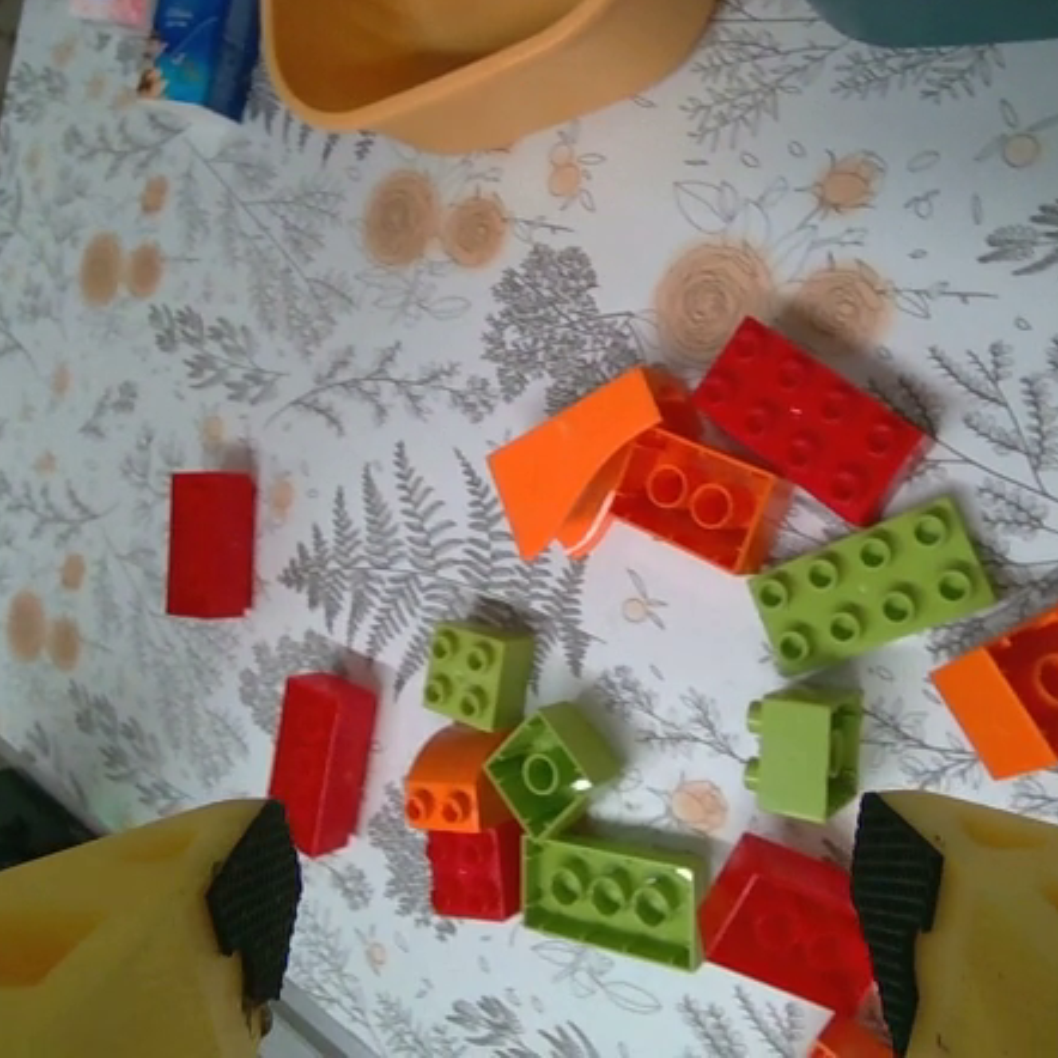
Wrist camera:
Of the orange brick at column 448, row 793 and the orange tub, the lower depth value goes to the orange brick.
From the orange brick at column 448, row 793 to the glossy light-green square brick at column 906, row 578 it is 0.165 m.
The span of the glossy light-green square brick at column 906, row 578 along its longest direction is 0.062 m.
